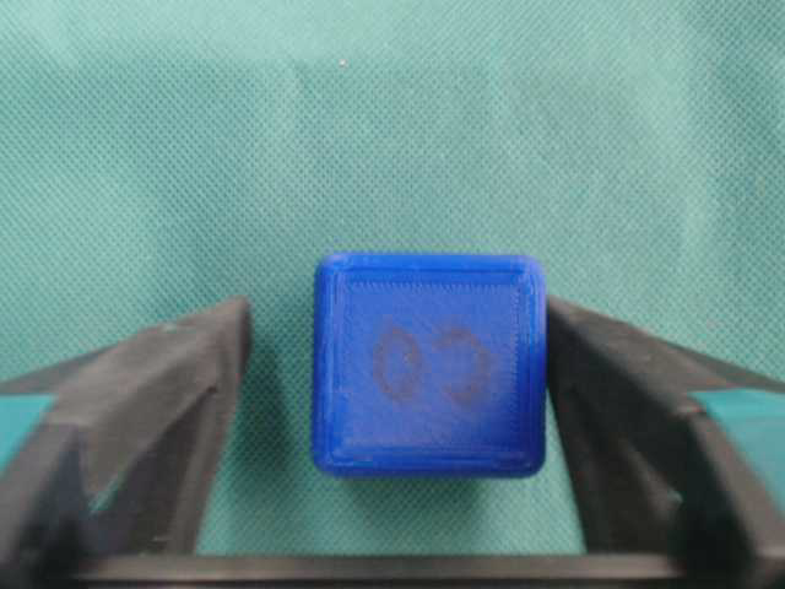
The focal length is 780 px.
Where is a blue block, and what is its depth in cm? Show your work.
Location: (429, 344)
Endpoints: (314, 363), (544, 367)
Size in the image = √((544 - 314)² + (367 - 363)²) = 230 px
Physical size ≈ 4.1 cm
Distance from the camera = focal length × physical size / size in the image = 780 × 4.1 / 230 = 13.9 cm
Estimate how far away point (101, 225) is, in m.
0.18
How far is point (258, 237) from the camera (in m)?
0.18
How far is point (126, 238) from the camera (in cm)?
17.7
